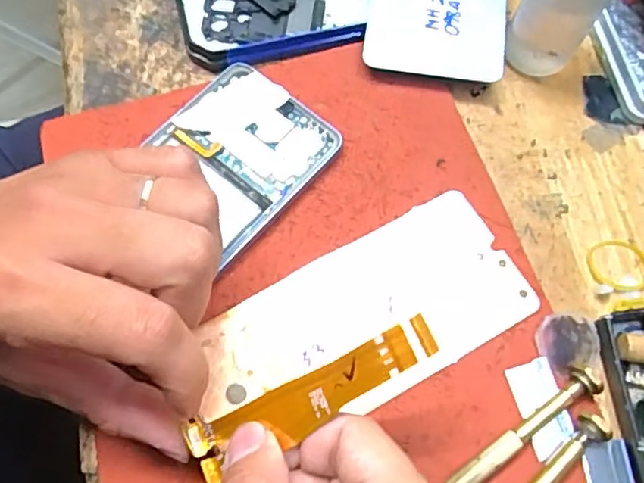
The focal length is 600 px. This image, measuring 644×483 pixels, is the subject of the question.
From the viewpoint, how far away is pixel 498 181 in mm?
300

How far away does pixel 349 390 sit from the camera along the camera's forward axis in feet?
0.678

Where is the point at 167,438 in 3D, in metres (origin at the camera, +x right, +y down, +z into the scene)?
(-0.056, 0.071, 0.217)

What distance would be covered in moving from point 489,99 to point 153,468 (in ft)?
0.782

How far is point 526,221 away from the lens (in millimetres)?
291

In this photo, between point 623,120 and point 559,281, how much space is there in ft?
0.312

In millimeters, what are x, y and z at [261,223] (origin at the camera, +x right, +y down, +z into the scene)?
(-28, -8, 278)

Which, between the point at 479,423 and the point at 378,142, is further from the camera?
the point at 378,142

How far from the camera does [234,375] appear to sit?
257 mm

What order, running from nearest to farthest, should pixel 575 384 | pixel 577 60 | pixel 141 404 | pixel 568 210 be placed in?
pixel 141 404 < pixel 575 384 < pixel 568 210 < pixel 577 60

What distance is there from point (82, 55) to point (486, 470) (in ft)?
0.930

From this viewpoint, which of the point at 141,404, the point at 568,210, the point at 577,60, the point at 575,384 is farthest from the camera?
the point at 577,60

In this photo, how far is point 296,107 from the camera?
0.301 meters

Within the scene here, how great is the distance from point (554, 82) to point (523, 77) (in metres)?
0.016

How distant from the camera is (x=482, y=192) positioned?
0.950 feet

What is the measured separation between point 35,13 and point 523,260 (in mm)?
1339

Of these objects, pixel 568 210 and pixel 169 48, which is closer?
pixel 568 210

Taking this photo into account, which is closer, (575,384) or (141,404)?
(141,404)

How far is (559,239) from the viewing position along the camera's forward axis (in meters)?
0.287

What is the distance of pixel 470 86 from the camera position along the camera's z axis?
12.28 inches

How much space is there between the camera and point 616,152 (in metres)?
0.304

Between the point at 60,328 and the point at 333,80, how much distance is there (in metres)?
0.195

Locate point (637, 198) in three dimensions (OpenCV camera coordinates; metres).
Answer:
(0.153, -0.021, 0.295)
